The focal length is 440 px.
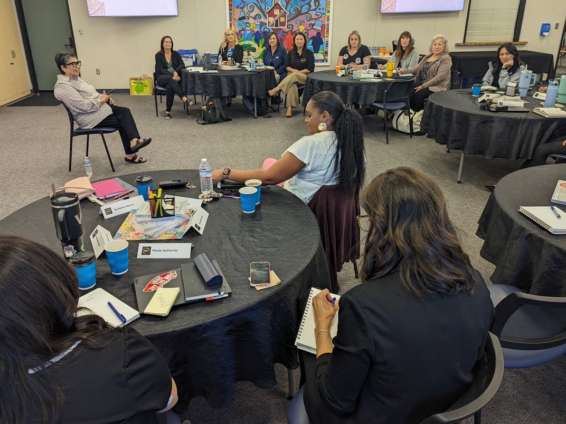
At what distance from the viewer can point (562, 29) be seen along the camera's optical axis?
8.28 meters

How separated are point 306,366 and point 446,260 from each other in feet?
1.94

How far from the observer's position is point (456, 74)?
20.4 feet

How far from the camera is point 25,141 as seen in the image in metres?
5.63

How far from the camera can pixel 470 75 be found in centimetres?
773

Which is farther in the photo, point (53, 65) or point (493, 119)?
point (53, 65)

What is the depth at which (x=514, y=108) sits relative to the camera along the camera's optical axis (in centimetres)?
404

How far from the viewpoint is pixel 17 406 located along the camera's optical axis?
83 centimetres

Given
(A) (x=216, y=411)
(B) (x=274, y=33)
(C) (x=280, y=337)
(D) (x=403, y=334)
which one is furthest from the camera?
(B) (x=274, y=33)

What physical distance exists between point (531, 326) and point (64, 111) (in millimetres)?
7482

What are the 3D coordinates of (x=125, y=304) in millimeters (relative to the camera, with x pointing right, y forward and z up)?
(-515, 1413, -301)

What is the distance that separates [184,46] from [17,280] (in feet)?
27.6

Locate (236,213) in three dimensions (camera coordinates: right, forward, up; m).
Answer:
(-0.22, 2.04, -0.01)

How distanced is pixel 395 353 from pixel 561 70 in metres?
10.6

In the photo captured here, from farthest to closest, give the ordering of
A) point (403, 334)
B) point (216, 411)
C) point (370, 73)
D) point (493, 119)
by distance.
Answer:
point (370, 73)
point (493, 119)
point (216, 411)
point (403, 334)

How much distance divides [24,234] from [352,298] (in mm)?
1458

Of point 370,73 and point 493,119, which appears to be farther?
point 370,73

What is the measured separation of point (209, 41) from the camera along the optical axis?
27.6ft

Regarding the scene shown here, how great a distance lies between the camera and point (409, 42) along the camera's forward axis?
253 inches

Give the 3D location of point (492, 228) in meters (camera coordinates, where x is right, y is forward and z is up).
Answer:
(1.07, 2.27, -0.09)

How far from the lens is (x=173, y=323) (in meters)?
1.35

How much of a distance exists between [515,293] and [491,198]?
3.02ft

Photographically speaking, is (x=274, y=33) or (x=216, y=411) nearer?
(x=216, y=411)
